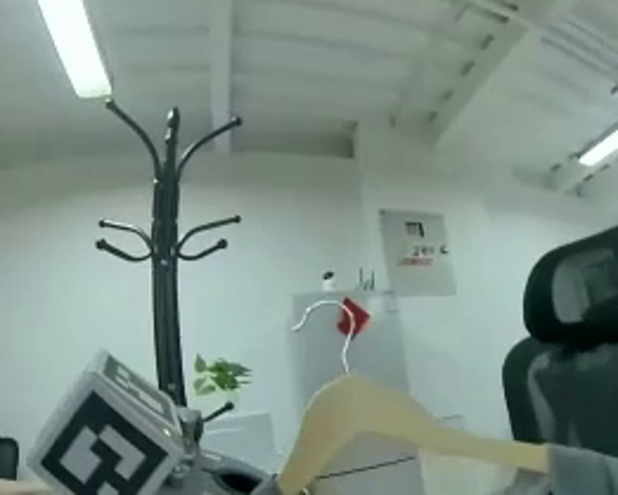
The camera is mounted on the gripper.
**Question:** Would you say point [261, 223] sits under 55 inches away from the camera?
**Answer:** no

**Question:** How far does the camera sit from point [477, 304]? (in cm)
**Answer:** 216.9 centimeters

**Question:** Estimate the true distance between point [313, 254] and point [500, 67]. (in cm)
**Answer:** 159.0 centimeters

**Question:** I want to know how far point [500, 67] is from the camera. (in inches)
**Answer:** 74.3 inches

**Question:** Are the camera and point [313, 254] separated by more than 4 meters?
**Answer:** no

